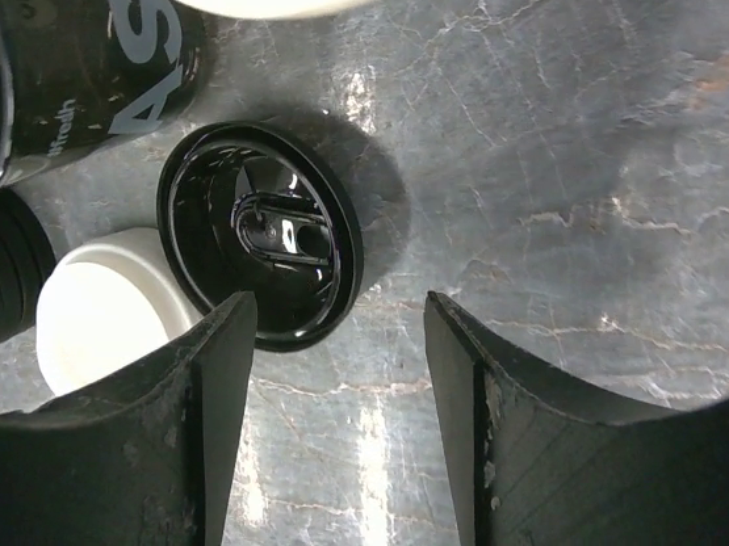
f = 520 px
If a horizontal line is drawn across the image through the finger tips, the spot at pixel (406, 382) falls below it.
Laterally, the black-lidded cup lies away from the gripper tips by 2.7 inches left.
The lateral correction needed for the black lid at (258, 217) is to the left.
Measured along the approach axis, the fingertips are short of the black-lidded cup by 1.3 inches.
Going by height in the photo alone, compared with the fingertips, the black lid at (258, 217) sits higher.
